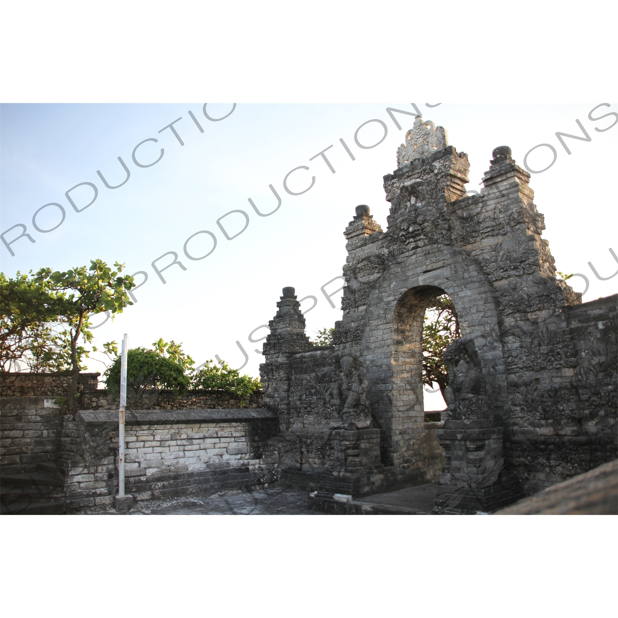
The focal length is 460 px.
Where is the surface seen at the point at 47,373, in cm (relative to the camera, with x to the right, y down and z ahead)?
(-548, 134, 971)

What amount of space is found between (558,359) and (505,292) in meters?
1.32

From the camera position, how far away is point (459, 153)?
29.2ft

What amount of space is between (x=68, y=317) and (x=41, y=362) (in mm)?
2044

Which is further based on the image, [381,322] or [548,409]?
[381,322]

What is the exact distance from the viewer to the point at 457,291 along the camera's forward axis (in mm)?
8008

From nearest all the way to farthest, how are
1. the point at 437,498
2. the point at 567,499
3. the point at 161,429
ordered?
the point at 567,499 → the point at 437,498 → the point at 161,429

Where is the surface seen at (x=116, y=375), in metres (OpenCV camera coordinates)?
(-4.23, 1.46, 10.22)

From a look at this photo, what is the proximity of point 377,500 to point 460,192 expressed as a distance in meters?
5.76

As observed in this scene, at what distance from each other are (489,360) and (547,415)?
3.78 ft

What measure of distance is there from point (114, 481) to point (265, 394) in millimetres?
4146

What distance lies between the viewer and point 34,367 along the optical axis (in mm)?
10094

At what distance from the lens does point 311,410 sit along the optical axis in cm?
994

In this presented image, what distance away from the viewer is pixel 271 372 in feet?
36.1

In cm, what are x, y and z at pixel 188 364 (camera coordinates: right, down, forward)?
(-361, 166, 1394)

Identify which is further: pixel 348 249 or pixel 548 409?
pixel 348 249

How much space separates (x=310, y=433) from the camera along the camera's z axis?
967 centimetres

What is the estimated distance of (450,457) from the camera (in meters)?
6.70

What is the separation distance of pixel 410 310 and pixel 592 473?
18.4ft

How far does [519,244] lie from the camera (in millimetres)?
7441

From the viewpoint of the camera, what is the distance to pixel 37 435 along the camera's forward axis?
8.38 meters

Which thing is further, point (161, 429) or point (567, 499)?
point (161, 429)

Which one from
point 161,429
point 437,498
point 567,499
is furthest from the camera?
point 161,429
